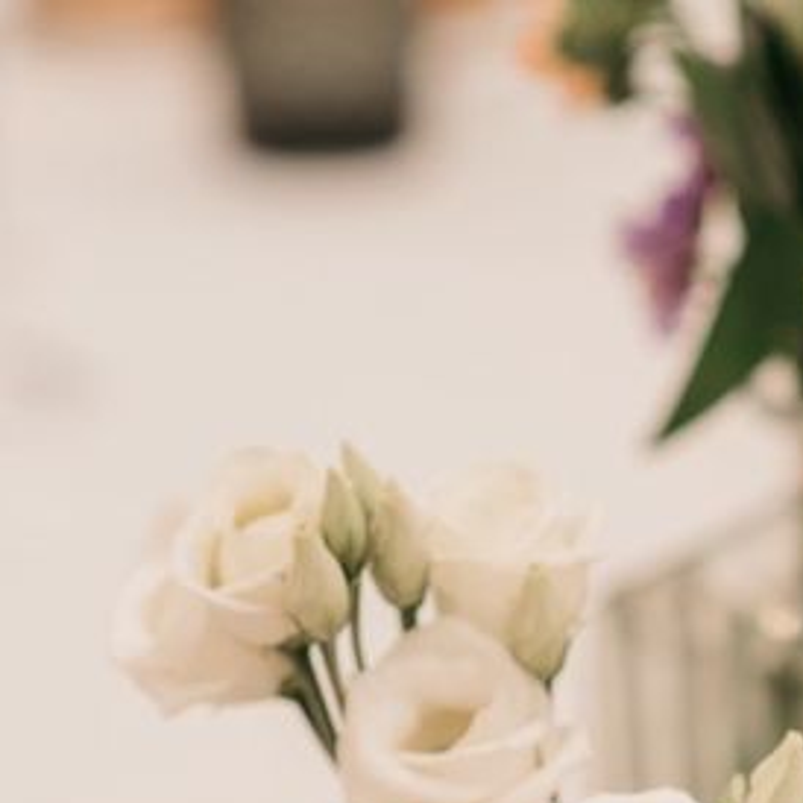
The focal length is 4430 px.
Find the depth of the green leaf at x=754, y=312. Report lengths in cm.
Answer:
126.4 cm
